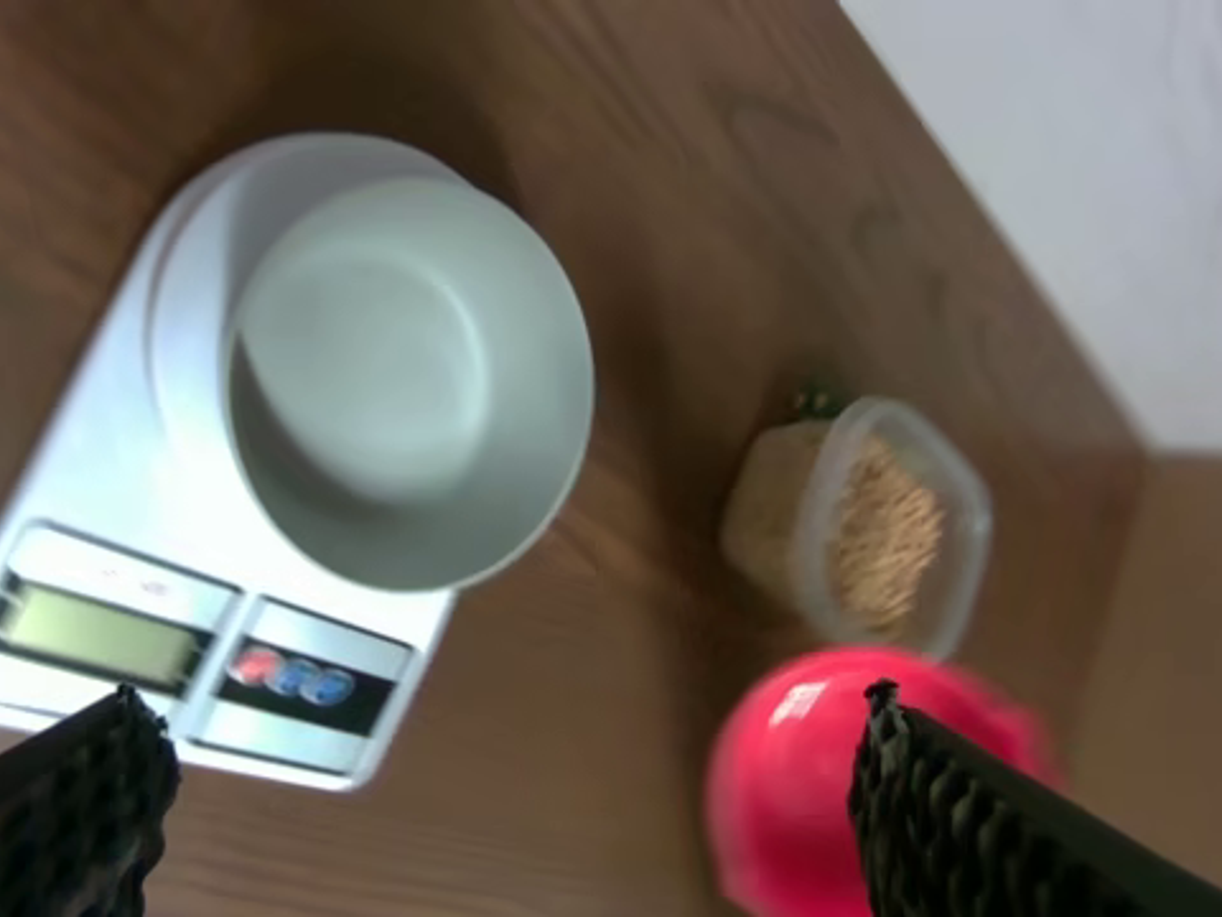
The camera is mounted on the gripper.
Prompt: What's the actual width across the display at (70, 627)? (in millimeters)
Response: 19 mm

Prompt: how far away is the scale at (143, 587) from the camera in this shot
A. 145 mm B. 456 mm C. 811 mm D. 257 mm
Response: D

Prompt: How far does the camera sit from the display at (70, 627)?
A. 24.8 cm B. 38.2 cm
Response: A

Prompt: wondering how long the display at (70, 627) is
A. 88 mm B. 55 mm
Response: B

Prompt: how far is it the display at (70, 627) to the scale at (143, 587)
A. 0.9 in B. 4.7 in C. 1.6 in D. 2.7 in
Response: A

